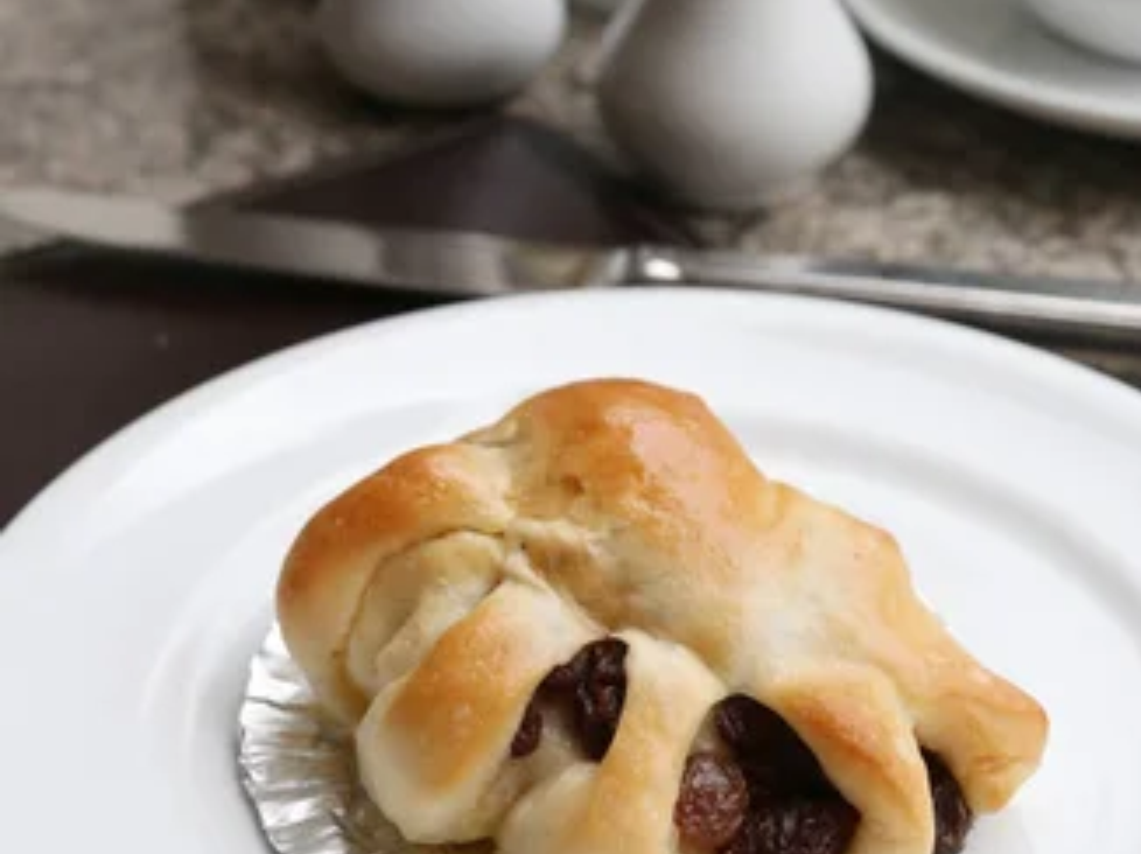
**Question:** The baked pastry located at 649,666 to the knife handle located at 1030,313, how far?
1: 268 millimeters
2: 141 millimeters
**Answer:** 2

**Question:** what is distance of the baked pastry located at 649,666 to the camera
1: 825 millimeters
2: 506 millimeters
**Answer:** 2

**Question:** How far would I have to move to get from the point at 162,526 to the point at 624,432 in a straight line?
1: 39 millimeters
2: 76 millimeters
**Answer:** 2

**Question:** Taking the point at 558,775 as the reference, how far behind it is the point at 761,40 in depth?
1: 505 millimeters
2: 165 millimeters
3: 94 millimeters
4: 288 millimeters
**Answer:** 2

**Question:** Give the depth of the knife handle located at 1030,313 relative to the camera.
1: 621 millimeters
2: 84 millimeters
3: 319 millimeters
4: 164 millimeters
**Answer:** 1

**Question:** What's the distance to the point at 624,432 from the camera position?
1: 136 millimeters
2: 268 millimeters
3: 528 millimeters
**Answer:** 3

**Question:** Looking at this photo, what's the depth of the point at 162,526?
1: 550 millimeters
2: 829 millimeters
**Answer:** 1

